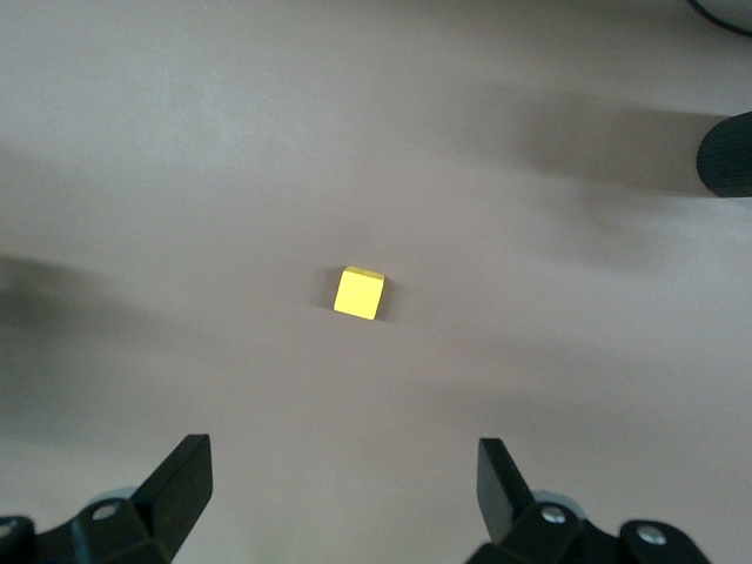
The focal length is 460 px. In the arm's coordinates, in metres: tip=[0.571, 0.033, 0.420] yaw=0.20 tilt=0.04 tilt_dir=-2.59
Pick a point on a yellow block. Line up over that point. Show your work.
Yellow block: at (361, 287)
Where the gripper would land: (379, 292)
Gap right in the picture ≈ -0.021 m
Gap up in the picture ≈ 0.006 m
Picture right, in the arm's axes = (cos(yaw), sin(yaw)) = (cos(0.20), sin(0.20)) = (0.980, 0.199)
Picture up, in the arm's axes = (-sin(yaw), cos(yaw)) = (-0.199, 0.980)
Move = gap right × picture right + gap up × picture up = -0.021 × (0.980, 0.199) + 0.006 × (-0.199, 0.980) = (-0.022, 0.002) m
Target = tip + move = (0.571, 0.033) + (-0.022, 0.002) = (0.549, 0.035) m
Length of the move = √((-0.022)² + 0.002²) = 0.022 m
Already lined up (within 0.02 m)? 0.022 ≥ 0.02, so no
